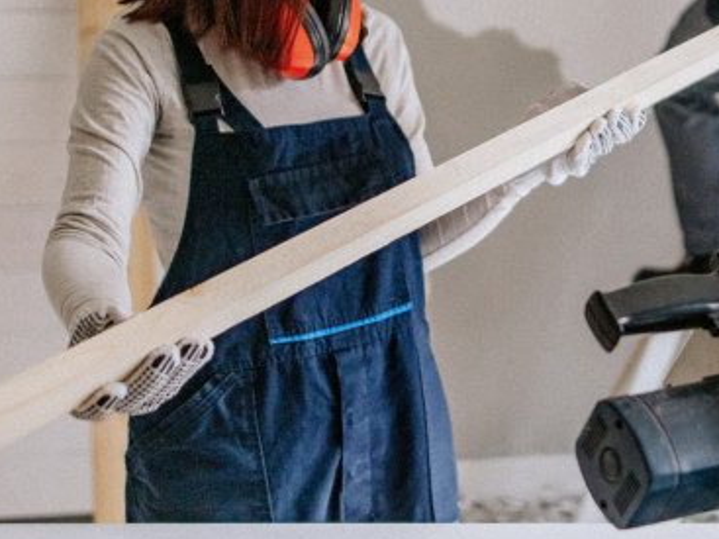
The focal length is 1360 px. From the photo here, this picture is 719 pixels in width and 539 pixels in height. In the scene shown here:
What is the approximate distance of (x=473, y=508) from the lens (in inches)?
118

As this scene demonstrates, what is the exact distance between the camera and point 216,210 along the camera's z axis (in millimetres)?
1544

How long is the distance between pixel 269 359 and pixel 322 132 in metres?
0.26

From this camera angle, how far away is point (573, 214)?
2.91 meters

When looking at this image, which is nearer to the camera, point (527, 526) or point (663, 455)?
point (663, 455)

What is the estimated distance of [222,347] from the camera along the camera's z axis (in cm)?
151

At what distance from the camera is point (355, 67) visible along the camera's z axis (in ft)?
5.30

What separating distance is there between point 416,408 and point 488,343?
139cm

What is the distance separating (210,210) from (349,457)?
317 millimetres

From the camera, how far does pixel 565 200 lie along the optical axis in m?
2.90

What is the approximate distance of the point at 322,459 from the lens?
1.55 meters

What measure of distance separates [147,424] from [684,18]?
1.47 m

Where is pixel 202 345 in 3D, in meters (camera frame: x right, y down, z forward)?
(-0.13, 0.06, 1.17)

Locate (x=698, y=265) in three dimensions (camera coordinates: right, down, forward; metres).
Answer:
(0.27, 0.00, 1.05)

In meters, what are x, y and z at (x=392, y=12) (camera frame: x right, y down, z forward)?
(0.07, -0.53, 2.75)

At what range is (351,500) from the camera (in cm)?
157

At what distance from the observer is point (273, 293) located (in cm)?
116

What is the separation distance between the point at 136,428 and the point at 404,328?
323mm

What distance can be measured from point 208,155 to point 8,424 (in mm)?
605
